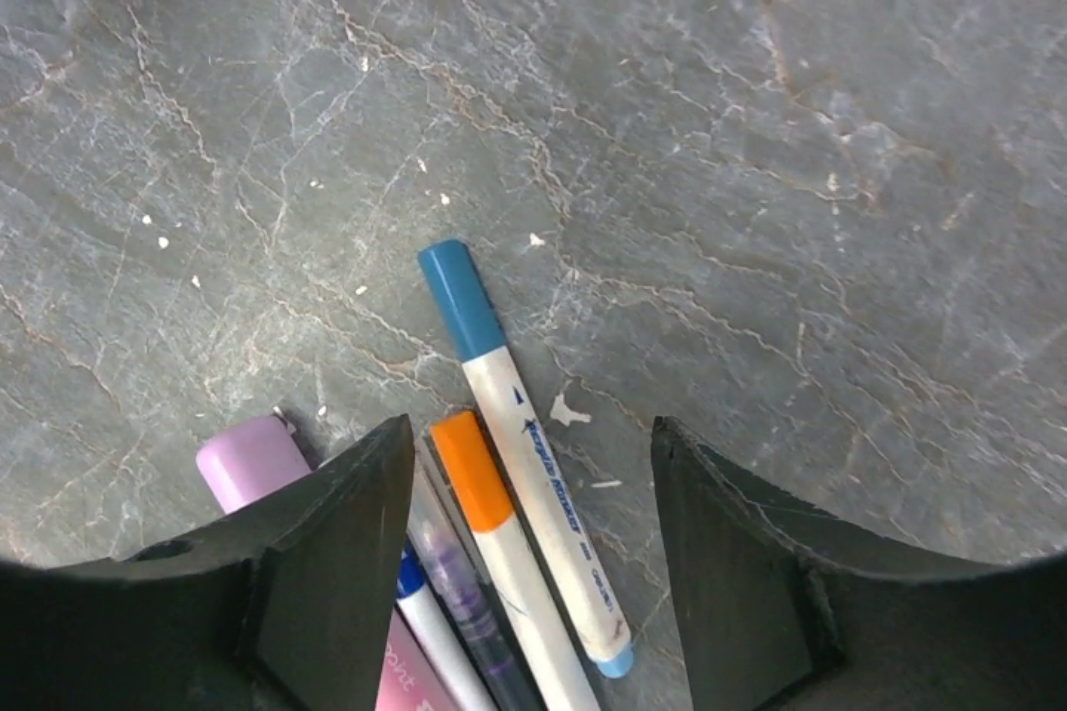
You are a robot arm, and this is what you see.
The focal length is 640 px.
### Edge to edge, how wide is the white blue-tipped pen barrel located at (x=509, y=415)? Use a full sentence.
The physical width of the white blue-tipped pen barrel located at (x=509, y=415) comes out to 0.012 m.

### Actual length of the white blue-tipped pen barrel located at (x=509, y=415), please. Use a full sentence.
Measured along its longest side, the white blue-tipped pen barrel located at (x=509, y=415) is about 0.124 m.

### How far off is the white blue-tipped pen barrel located at (x=509, y=415) from whoever took this picture? Use a full sentence.
In camera coordinates, the white blue-tipped pen barrel located at (x=509, y=415) has a depth of 0.168 m.

### I'd like the distance from the camera to the small blue cap located at (x=614, y=667). Use a full sentence.
The distance between the lens and the small blue cap located at (x=614, y=667) is 0.172 m.

